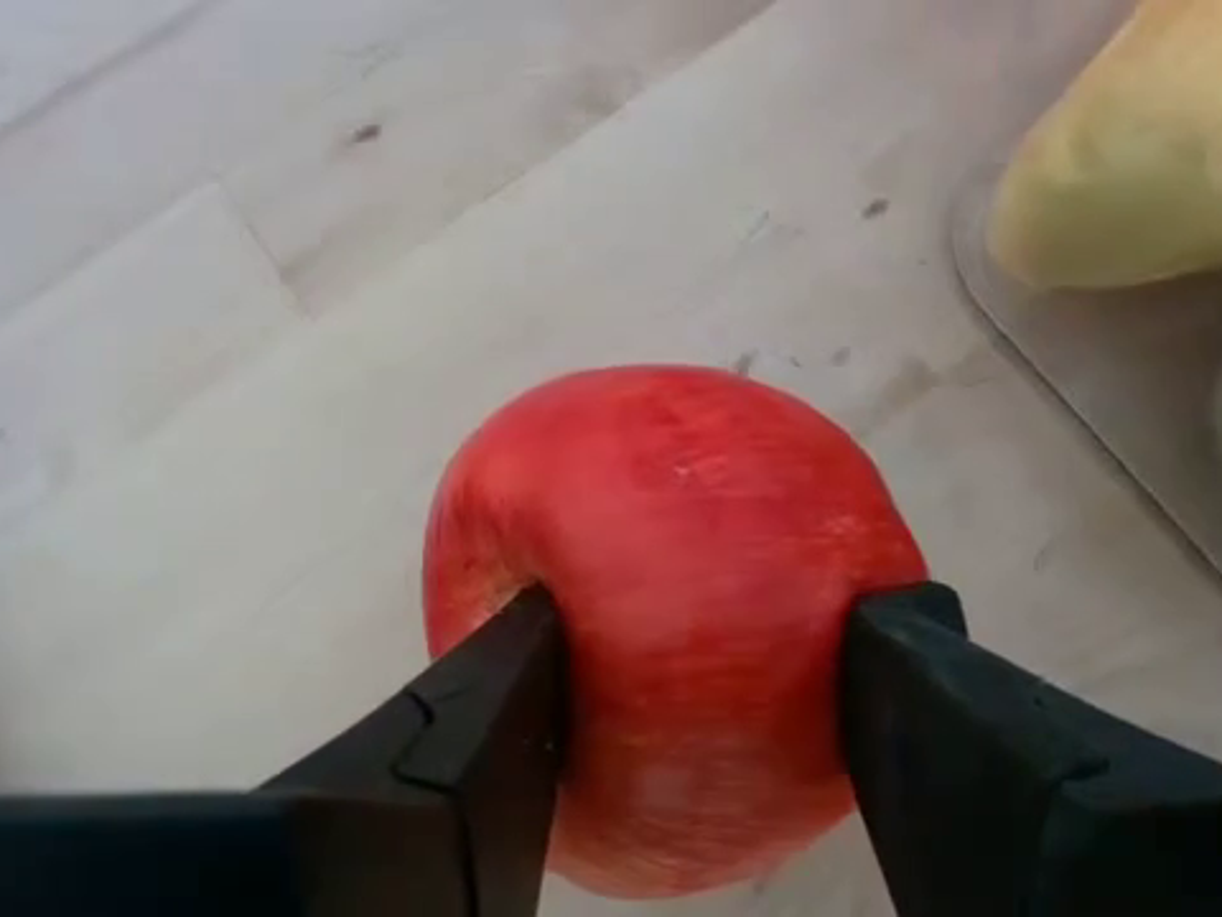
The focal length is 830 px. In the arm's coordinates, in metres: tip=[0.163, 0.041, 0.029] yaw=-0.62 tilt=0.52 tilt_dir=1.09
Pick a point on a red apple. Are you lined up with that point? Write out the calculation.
Red apple: pixel (668, 574)
Spot straight below the gripper: (689, 610)
Error right in the picture ~ -0.002 m
Error up in the picture ~ 0.005 m
Picture right, in the arm's axes = (cos(yaw), sin(yaw)) = (cos(-0.62), sin(-0.62)) = (0.814, -0.581)
Picture up, in the arm's axes = (-sin(yaw), cos(yaw)) = (0.581, 0.814)
Move = error right * picture right + error up * picture up = -0.002 * (0.814, -0.581) + 0.005 * (0.581, 0.814) = (0.001, 0.005) m
New position = tip + move = (0.163, 0.041) + (0.001, 0.005) = (0.164, 0.046) m
Distance to move = sqrt(0.001**2 + 0.005**2) = 0.005 m
Lined up (within 0.02 m)? 0.005 < 0.02, so yes
